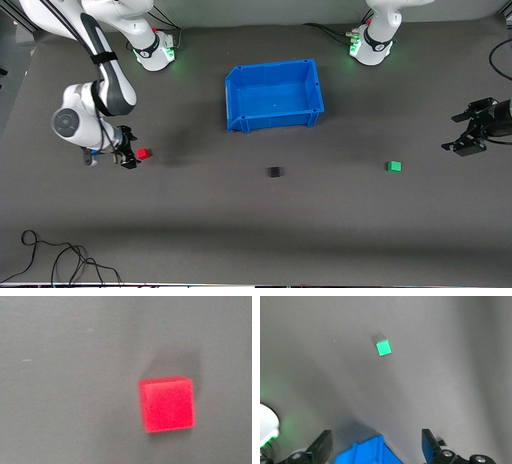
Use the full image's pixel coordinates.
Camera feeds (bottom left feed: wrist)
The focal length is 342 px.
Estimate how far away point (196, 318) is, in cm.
26.8
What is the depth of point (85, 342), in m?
0.261
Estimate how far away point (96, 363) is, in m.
0.264
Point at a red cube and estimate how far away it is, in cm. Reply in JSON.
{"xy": [167, 404], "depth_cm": 23.9}
